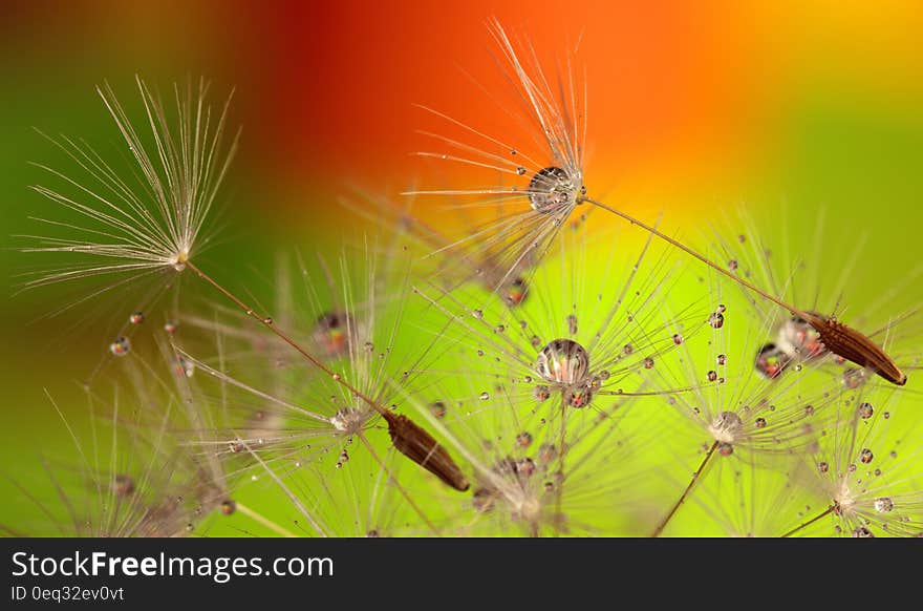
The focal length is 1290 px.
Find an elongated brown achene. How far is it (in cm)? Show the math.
Location: (822, 325)
Edge pixels: (583, 196), (904, 376)
Size in pixels = √((904 - 583)² + (376 - 196)²) = 368 px
True size ≈ 1.2 cm
Distance = focal length · true size / size in pixels = 1290 · 1.2 / 368 = 4.2 cm
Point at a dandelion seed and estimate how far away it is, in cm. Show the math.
Location: (570, 194)
Edge pixels: (435, 114), (901, 383)
Size in pixels = √((901 - 435)² + (383 - 114)²) = 538 px
True size ≈ 1.9 cm
Distance = focal length · true size / size in pixels = 1290 · 1.9 / 538 = 4.6 cm
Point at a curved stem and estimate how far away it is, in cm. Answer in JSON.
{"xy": [284, 337], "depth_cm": 4.0}
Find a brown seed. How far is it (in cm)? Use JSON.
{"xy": [856, 349], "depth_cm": 4.1}
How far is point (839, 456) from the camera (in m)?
0.045
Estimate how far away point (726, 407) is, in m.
0.045
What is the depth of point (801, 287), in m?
0.050
